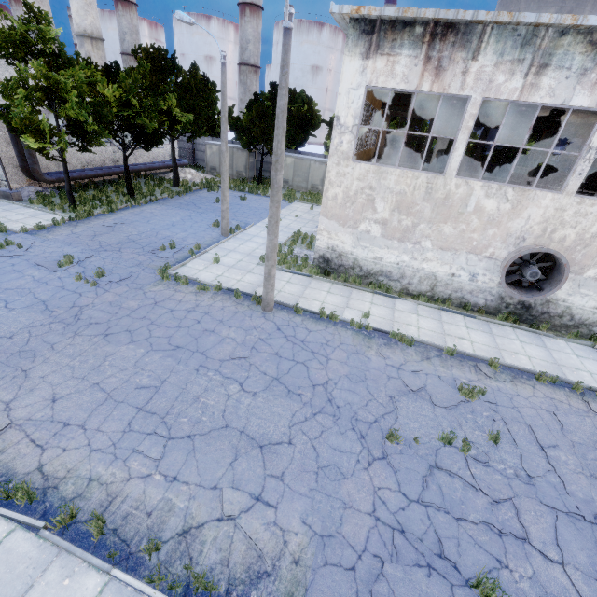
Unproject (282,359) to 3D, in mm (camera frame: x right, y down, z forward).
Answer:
(-521, 1951, 9531)

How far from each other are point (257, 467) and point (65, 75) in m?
22.1

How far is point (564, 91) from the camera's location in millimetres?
9664

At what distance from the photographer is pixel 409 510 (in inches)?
240

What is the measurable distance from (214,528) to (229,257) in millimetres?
12285

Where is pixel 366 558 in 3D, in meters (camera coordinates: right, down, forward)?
(1.21, 4.65, 5.34)

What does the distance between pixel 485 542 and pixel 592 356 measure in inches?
400

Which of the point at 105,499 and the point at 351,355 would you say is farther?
the point at 351,355

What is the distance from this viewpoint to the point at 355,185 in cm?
1289

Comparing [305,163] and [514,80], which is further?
[305,163]

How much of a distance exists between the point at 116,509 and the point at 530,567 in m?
7.73

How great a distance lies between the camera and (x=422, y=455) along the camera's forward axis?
7.20 meters

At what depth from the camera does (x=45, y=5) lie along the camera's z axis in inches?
1357

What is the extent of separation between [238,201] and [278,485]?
24197 mm

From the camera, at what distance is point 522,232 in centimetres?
1178

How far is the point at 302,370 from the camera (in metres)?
9.20

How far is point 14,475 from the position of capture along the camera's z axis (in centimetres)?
584

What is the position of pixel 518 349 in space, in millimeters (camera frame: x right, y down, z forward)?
(8486, 1964, 11531)

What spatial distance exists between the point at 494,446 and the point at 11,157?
31120mm

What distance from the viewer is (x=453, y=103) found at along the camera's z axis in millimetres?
12742

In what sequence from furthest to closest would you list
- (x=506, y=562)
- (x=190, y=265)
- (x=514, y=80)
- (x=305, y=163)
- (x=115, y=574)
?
1. (x=305, y=163)
2. (x=190, y=265)
3. (x=514, y=80)
4. (x=506, y=562)
5. (x=115, y=574)

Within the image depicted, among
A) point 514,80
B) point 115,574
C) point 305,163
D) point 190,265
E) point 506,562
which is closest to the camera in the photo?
point 115,574

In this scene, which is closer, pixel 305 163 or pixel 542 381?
pixel 542 381
